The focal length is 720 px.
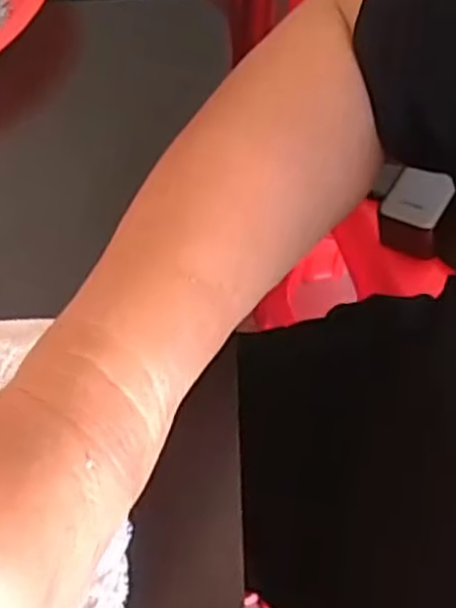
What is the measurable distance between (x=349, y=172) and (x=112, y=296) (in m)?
0.12

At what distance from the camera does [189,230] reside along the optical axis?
0.26 metres

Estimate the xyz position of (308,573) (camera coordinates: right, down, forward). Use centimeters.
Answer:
(4.7, 15.8, 46.7)

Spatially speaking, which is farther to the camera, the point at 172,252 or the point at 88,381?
the point at 172,252

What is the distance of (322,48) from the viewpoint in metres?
0.31

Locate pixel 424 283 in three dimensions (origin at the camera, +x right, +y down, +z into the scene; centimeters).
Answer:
(17.7, -2.1, 66.3)

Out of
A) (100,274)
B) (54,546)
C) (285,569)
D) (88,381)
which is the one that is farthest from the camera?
(285,569)

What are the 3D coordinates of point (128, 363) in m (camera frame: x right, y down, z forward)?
(-0.030, 0.017, 0.221)

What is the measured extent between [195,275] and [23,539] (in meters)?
0.10

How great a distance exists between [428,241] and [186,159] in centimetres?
40.5

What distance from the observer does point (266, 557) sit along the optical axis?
1.549 ft

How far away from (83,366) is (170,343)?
0.094 ft

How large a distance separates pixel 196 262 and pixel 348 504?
26.5cm

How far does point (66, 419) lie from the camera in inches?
8.02

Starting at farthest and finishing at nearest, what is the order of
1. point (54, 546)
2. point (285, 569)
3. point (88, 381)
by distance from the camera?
point (285, 569)
point (88, 381)
point (54, 546)

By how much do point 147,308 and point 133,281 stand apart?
12 millimetres

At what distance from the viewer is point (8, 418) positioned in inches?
8.19

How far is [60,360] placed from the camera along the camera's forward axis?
0.22 meters

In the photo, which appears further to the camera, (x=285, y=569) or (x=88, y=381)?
(x=285, y=569)

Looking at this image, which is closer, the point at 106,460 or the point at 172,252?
the point at 106,460

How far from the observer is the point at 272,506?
473 millimetres

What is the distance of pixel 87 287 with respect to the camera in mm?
241

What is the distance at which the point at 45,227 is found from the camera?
0.52 meters
